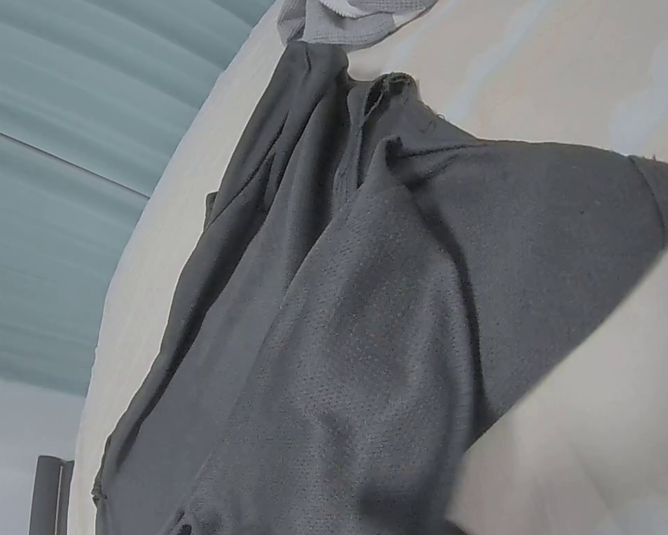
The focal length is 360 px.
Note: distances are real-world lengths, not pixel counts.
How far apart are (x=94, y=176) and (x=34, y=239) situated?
1.452ft

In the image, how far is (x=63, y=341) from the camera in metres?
1.712

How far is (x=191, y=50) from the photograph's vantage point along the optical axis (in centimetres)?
118.0

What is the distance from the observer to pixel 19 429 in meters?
1.593

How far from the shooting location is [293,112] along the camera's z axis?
0.706 feet

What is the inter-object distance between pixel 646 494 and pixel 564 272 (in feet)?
0.193

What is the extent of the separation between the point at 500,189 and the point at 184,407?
0.247 metres

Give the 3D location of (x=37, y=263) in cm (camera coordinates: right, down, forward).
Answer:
(-140.2, -8.5, 141.5)

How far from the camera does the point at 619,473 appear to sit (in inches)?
2.30

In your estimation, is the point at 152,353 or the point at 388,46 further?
the point at 152,353

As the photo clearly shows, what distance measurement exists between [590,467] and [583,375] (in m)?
0.023

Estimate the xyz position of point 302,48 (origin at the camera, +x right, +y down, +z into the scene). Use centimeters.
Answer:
(-1.9, -13.5, 20.8)

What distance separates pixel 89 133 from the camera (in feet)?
4.001

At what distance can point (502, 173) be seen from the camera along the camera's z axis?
0.117 meters

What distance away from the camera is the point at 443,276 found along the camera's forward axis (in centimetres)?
11.3

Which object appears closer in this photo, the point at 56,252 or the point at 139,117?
the point at 139,117

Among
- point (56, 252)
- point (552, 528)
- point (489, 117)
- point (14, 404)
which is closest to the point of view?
point (552, 528)

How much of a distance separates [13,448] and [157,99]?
2088mm

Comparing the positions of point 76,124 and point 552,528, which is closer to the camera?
point 552,528

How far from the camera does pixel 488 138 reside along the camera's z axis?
0.432 feet

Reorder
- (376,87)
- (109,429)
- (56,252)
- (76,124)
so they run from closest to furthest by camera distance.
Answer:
(376,87)
(109,429)
(76,124)
(56,252)

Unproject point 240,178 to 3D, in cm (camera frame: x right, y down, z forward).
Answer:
(-6.2, -6.0, 23.7)

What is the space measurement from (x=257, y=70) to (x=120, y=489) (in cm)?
61.0
